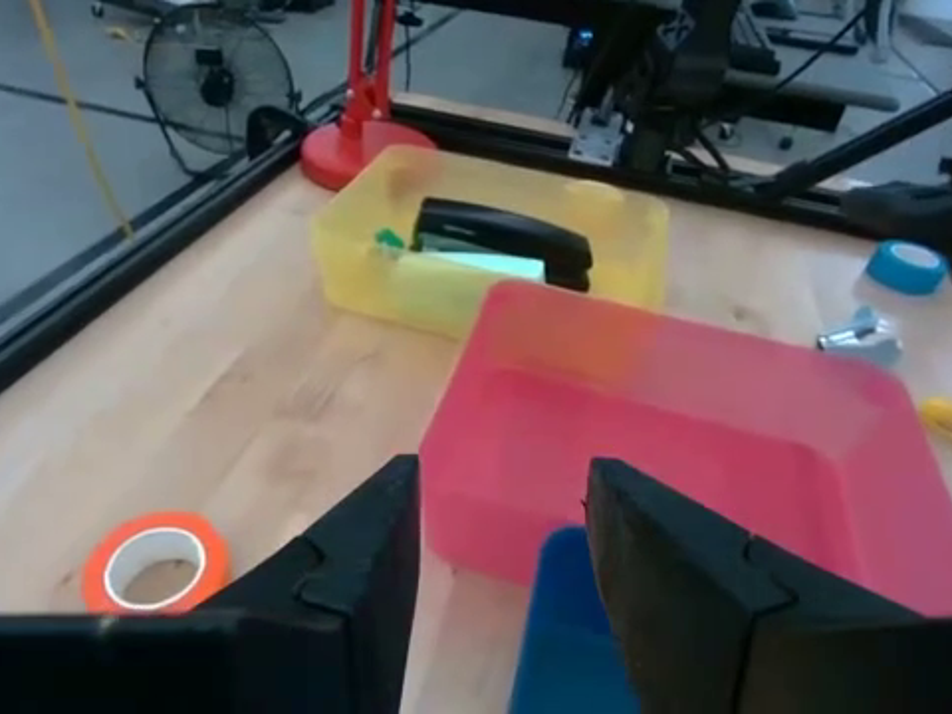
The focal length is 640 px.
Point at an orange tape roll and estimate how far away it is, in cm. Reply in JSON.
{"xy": [163, 536], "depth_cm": 30.6}
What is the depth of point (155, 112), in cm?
252.6
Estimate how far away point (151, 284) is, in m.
0.49
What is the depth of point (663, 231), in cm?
54.5
